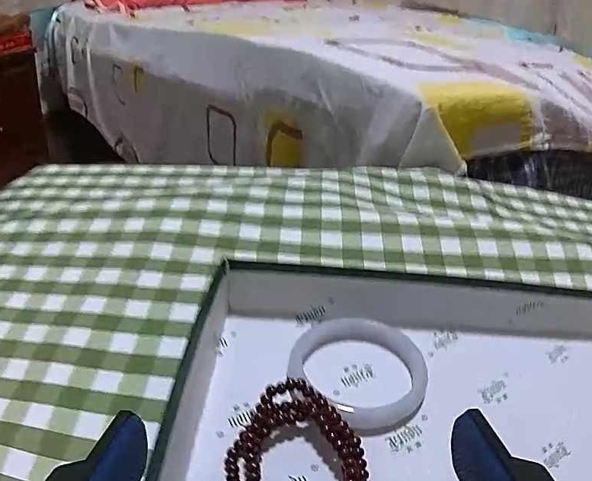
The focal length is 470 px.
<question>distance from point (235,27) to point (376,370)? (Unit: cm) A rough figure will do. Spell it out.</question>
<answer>eighty-two centimetres</answer>
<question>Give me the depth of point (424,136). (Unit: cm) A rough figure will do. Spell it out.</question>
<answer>forty-eight centimetres</answer>
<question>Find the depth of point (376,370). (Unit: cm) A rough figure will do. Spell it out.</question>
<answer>twenty-three centimetres</answer>
